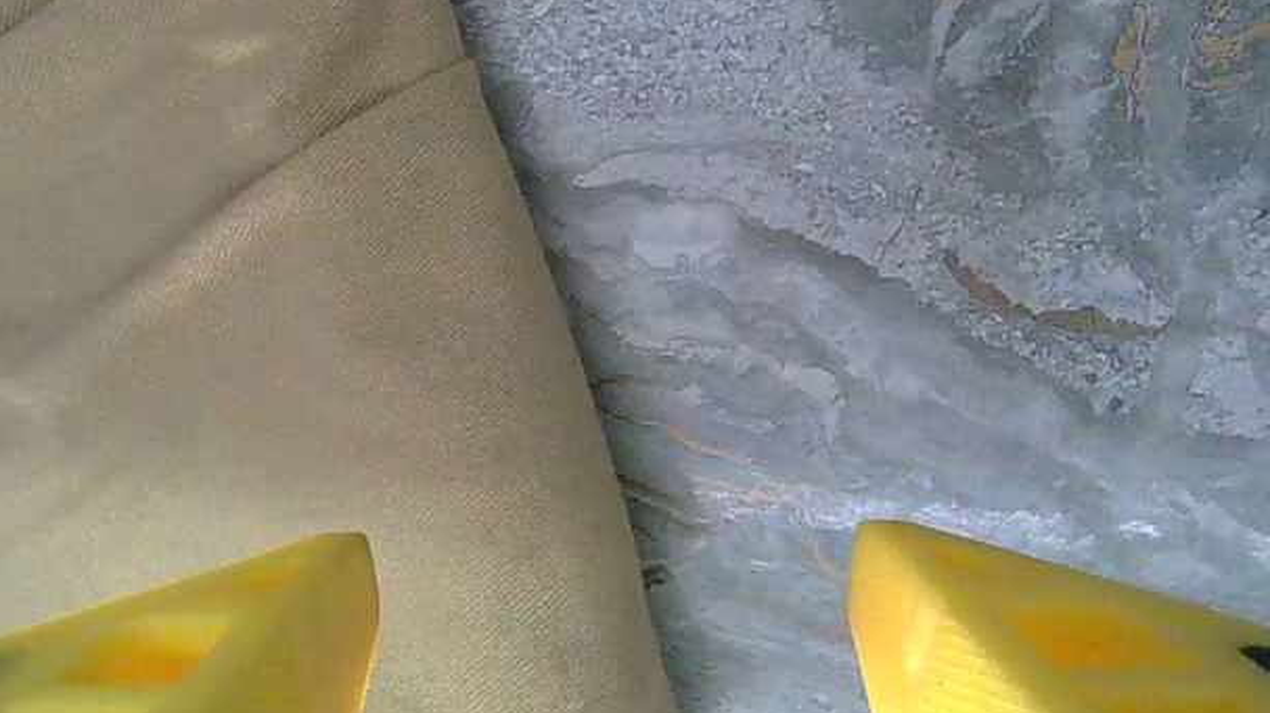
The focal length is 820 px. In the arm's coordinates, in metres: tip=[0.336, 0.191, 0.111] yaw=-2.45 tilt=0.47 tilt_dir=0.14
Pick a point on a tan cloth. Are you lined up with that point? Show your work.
Tan cloth: pixel (250, 314)
Going straight down, the gripper lands at: (779, 338)
Error right in the picture ≈ -0.115 m
Error up in the picture ≈ 0.004 m
Picture right, in the arm's axes = (cos(yaw), sin(yaw)) = (cos(-2.45), sin(-2.45)) = (-0.770, -0.638)
Picture up, in the arm's axes = (-sin(yaw), cos(yaw)) = (0.638, -0.770)
Move = error right · picture right + error up · picture up = -0.115 · (-0.770, -0.638) + 0.004 · (0.638, -0.770) = (0.091, 0.070) m
Target = tip + move = (0.336, 0.191) + (0.091, 0.070) = (0.427, 0.261) m
Distance to move = √(0.091² + 0.070²) = 0.115 m
Lined up (within 0.02 m)? 0.115 ≥ 0.02, so no
